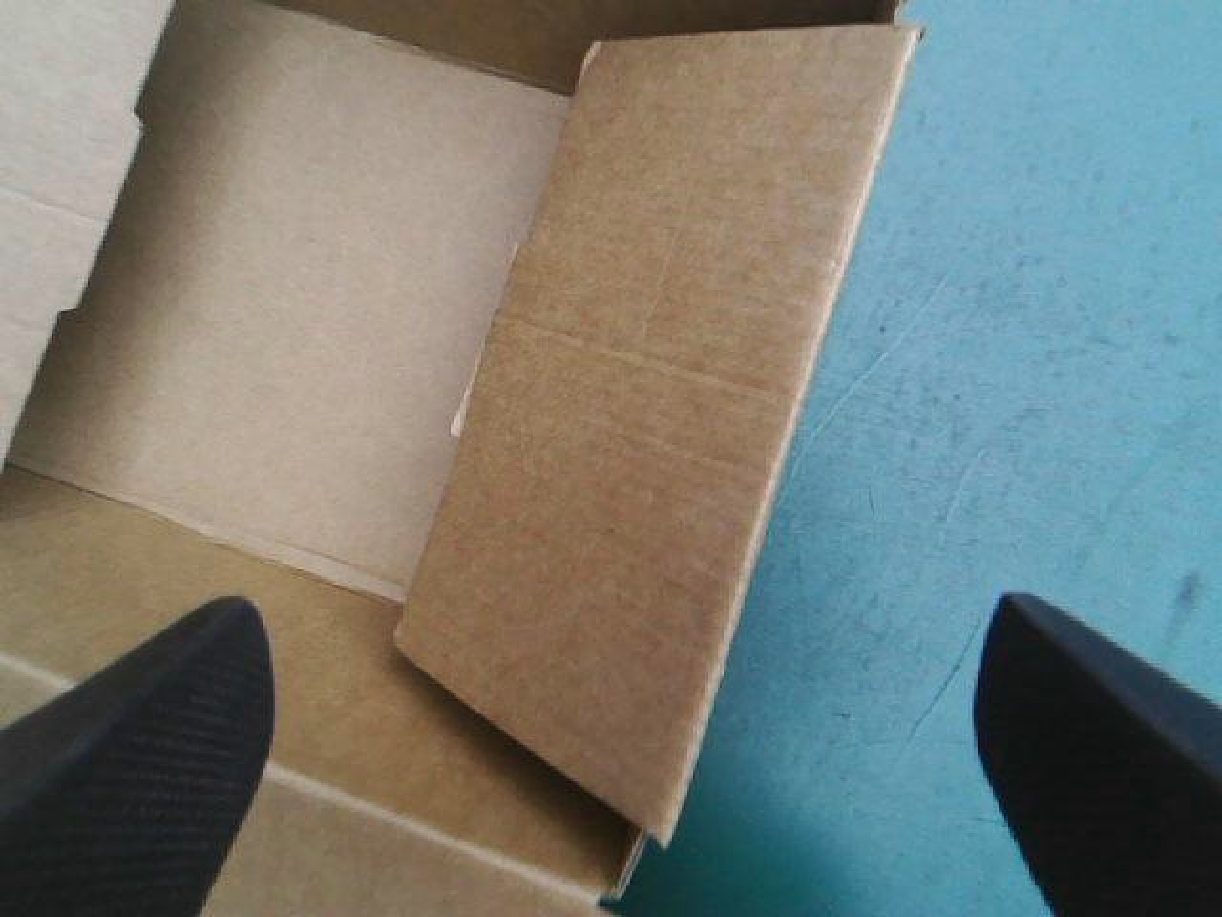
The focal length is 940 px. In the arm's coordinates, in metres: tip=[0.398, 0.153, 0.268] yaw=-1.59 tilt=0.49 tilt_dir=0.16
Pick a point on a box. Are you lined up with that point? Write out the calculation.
Box: at (346, 224)
Going straight down, the gripper lands at: (662, 584)
Gap right in the picture ≈ -0.109 m
Gap up in the picture ≈ 0.118 m
Picture right, in the arm's axes = (cos(yaw), sin(yaw)) = (cos(-1.59), sin(-1.59)) = (-0.019, -1.000)
Picture up, in the arm's axes = (-sin(yaw), cos(yaw)) = (1.000, -0.019)
Move = gap right · picture right + gap up · picture up = -0.109 · (-0.019, -1.000) + 0.118 · (1.000, -0.019) = (0.120, 0.107) m
New position = tip + move = (0.398, 0.153) + (0.120, 0.107) = (0.518, 0.260) m
Distance to move = √(0.120² + 0.107²) = 0.161 m
Lined up (within 0.02 m)? 0.161 ≥ 0.02, so no
